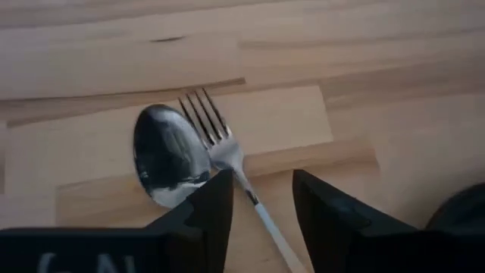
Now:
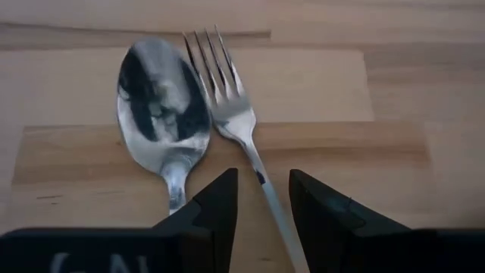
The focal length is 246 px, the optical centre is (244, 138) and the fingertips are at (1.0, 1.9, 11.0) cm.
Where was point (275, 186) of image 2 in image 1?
[266, 206]
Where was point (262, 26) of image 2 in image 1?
[237, 75]
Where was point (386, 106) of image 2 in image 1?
[342, 127]
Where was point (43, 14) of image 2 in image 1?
[56, 88]
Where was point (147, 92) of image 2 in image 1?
[158, 148]
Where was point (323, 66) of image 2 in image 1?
[290, 101]
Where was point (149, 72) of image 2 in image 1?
[158, 133]
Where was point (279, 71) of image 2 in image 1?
[256, 110]
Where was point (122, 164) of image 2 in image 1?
[141, 205]
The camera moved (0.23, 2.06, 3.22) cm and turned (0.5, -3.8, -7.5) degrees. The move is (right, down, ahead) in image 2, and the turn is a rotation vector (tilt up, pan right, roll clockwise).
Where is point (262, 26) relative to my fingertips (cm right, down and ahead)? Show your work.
Same point in image 1: (237, 75)
Lens distortion: small
Corrected for the turn = (237, 75) rotated by (-0.5, 3.8, 7.5) degrees = (261, 78)
Disparity in y = 78 - 26 = 52 px
Pixels from centre = 78 - 138 = -60 px
Depth = (focal length · move down - pixels from centre · move ahead) / disparity = (246 · 2.06 - (-60) · 3.22) / 52 = (506.76 - (-193.2)) / 52 = 699.96 / 52 = 13.5 cm
Right of the camera = (x - centre x) · depth / focal length = (262 - 244) · 13.5 / 246 = 1.0 cm
Down from the camera = (y - centre y) · depth / focal length = (26 - 138) · 13.5 / 246 = -6.1 cm
From the fingertips = (right, down, depth) - fingertips = (1.0, -6.1, 13.5) - (1.0, 1.9, 11.0) = (0.0, -8.0, 2.5) cm
Between the fingers? no
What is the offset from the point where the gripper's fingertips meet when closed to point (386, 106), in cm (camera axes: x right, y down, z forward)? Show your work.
Same point in image 1: (342, 127)
Lens distortion: small
Corrected for the turn = (342, 127) rotated by (-0.5, 3.8, 7.5) degrees = (362, 143)
Disparity in y = 143 - 106 = 37 px
Pixels from centre = 143 - 138 = 5 px
Depth = (focal length · move down - pixels from centre · move ahead) / disparity = (246 · 2.06 - 5 · 3.22) / 37 = (506.76 - 16.1) / 37 = 490.66 / 37 = 13.3 cm
Right of the camera = (x - centre x) · depth / focal length = (386 - 244) · 13.3 / 246 = 7.7 cm
Down from the camera = (y - centre y) · depth / focal length = (106 - 138) · 13.3 / 246 = -1.7 cm
From the fingertips = (right, down, depth) - fingertips = (7.7, -1.7, 13.3) - (1.0, 1.9, 11.0) = (6.7, -3.6, 2.3) cm
Between the fingers? no
